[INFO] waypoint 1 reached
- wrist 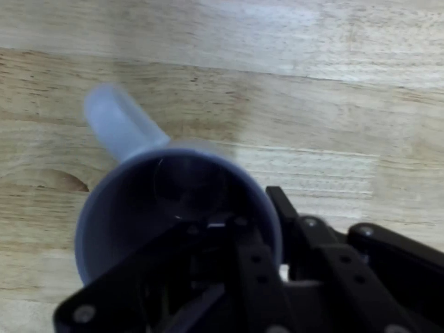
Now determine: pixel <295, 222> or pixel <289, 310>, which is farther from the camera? Pixel <295, 222>
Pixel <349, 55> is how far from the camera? About 9.8 in
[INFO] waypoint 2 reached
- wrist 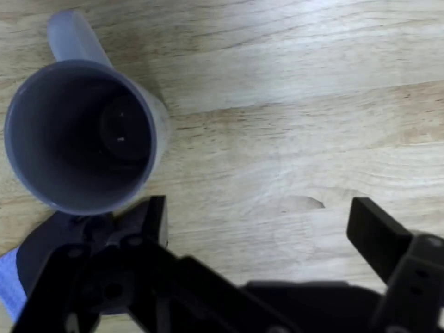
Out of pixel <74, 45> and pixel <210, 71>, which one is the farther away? Pixel <210, 71>
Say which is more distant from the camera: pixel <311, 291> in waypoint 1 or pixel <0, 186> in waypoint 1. Pixel <0, 186> in waypoint 1
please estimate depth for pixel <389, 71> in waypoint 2 About 11.8 in
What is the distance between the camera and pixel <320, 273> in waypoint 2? About 13.3 in
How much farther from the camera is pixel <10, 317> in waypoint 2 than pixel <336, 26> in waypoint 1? 3.8 in
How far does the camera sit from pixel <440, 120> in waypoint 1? About 10.3 in
